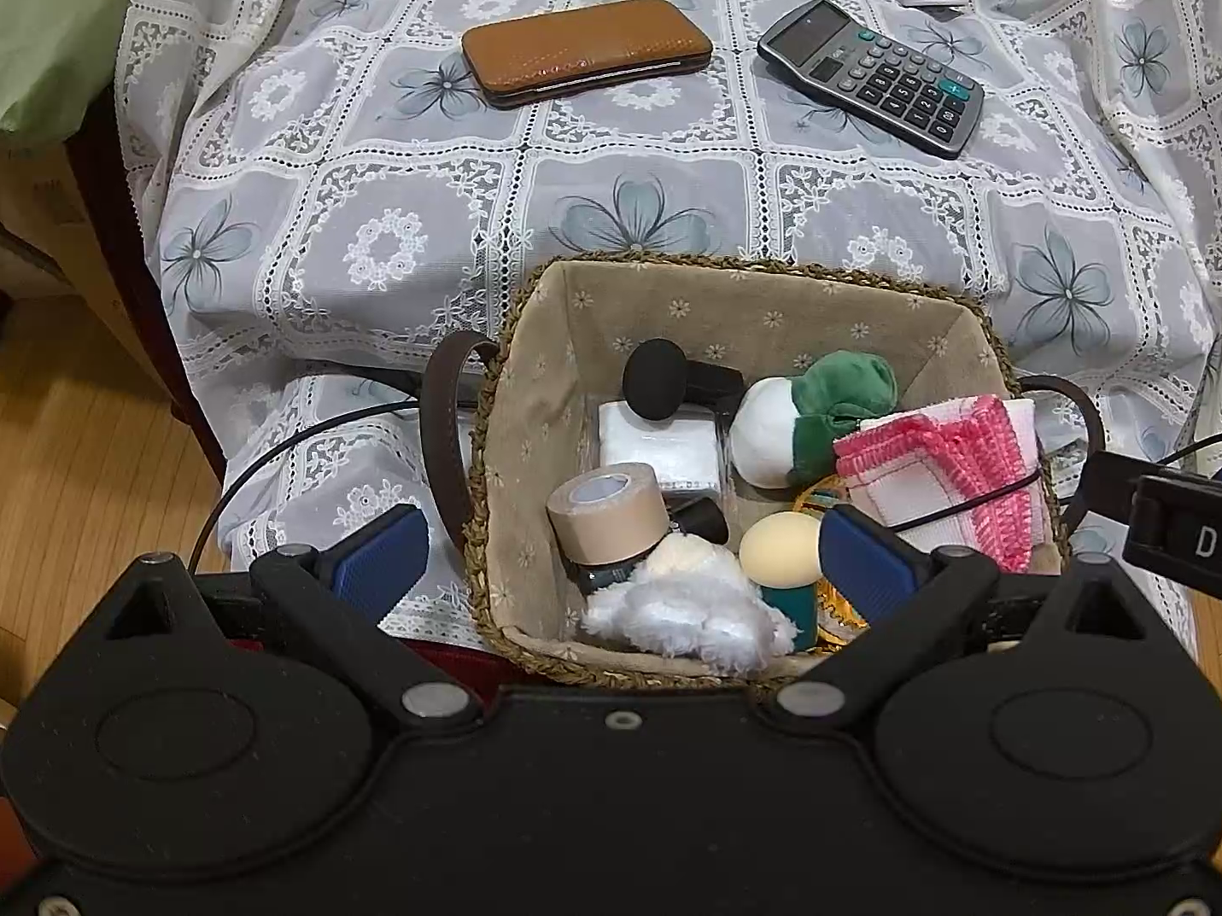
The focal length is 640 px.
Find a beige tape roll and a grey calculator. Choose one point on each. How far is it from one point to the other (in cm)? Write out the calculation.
Beige tape roll: pixel (607, 512), depth ≈ 24.9 cm
Grey calculator: pixel (872, 77), depth ≈ 36.2 cm
Offset across the image ≈ 29.7 cm
Depth offset = 36.2 - 24.9 = 11.3 cm
Straight-line distance = √(offset across the image² + depth offset²) = √(29.7² + 11.3²) = 31.8 cm
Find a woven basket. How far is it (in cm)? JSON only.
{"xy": [526, 354], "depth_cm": 26.1}
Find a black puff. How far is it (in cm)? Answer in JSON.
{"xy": [658, 380], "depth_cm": 29.6}
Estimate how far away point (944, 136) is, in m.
0.336
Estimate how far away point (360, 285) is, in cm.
28.6
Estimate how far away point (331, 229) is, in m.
0.302
